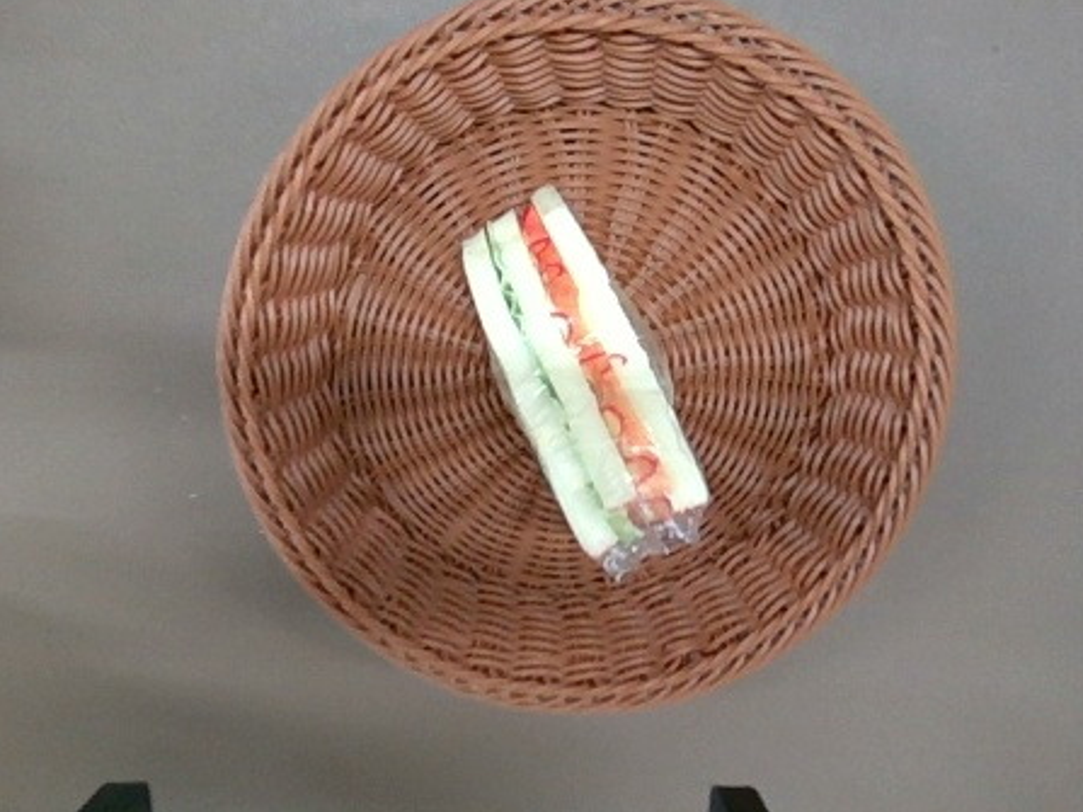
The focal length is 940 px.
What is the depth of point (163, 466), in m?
0.45
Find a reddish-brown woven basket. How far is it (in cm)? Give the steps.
Position in the image: (752, 204)
Edges: (219, 347), (953, 347)
Size in pixels = 953 - 219 = 734 px
True size ≈ 28.9 cm
Depth = focal length · true size / size in pixels = 940 · 28.9 / 734 = 37.0 cm
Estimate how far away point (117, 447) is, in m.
0.45
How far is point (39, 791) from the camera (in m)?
0.50
